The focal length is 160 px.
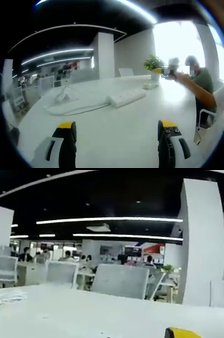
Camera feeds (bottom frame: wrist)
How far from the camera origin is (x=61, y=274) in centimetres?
196.0

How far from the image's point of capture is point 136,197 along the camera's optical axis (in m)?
3.639

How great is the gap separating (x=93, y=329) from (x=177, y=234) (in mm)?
4684

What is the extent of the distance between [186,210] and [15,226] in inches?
212.27

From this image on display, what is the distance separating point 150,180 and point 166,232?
212.0 cm

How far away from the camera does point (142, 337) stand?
0.409 metres

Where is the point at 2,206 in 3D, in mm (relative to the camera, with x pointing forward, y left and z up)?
(3999, 3450, 1657)

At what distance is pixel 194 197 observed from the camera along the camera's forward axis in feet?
8.117

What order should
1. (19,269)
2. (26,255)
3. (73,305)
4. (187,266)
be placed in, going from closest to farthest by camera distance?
(73,305) < (187,266) < (19,269) < (26,255)

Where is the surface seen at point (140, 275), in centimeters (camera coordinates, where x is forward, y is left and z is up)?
(115.5, -21.7, -15.9)

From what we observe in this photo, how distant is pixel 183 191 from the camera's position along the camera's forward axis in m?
2.729

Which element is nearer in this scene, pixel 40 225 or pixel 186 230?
pixel 186 230

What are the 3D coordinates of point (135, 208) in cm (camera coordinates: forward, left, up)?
(423.3, -68.8, 125.8)

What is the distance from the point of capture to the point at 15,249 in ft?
14.816

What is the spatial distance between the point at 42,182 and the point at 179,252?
417.5 centimetres

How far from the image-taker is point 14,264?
2.643 meters

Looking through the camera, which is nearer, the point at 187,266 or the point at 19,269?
the point at 187,266

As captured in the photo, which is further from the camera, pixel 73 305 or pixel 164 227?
pixel 164 227

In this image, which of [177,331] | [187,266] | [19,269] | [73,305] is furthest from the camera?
[19,269]

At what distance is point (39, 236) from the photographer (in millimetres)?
4722

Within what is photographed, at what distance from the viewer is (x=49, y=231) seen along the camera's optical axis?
15.850 feet

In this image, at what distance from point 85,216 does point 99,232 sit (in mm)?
667

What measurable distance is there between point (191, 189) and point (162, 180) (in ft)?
2.048
